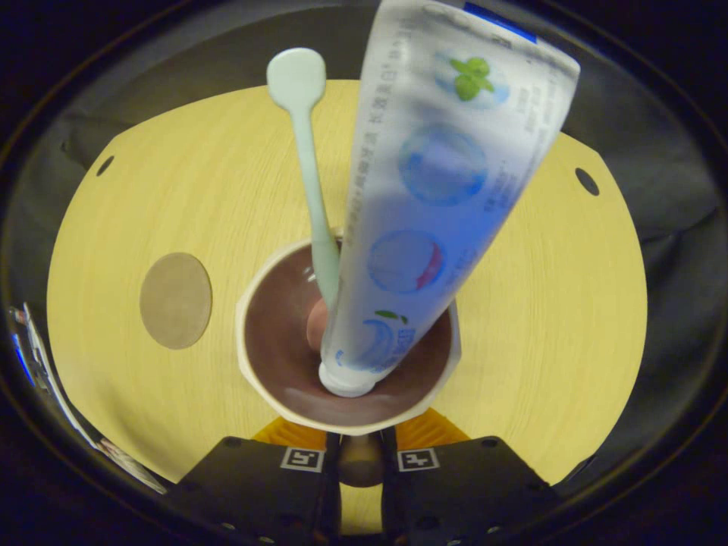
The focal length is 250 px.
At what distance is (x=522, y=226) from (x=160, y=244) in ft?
1.20

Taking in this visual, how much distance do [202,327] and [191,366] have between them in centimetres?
4.7

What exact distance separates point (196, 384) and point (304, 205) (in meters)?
0.21

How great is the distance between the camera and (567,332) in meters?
0.17

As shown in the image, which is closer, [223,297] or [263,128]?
[223,297]

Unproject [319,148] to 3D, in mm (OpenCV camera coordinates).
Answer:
(-44, -141, 208)

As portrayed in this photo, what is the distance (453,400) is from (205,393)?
21.7 centimetres

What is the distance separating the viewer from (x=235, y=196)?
19.4 cm

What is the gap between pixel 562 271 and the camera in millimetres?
188

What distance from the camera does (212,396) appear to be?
15.6 cm

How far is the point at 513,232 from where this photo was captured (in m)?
0.19

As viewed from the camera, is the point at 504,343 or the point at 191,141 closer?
the point at 504,343

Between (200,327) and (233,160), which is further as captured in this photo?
(233,160)

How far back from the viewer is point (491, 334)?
6.88 inches

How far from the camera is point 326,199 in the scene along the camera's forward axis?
0.20m

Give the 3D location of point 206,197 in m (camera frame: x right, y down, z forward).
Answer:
(-0.157, -0.087, 0.194)

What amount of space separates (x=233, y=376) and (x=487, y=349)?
0.21m

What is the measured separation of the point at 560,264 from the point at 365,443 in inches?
9.85

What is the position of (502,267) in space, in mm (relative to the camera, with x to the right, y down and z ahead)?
(121, -6, 187)

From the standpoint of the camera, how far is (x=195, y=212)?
19.0 cm

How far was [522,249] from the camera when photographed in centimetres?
19.1
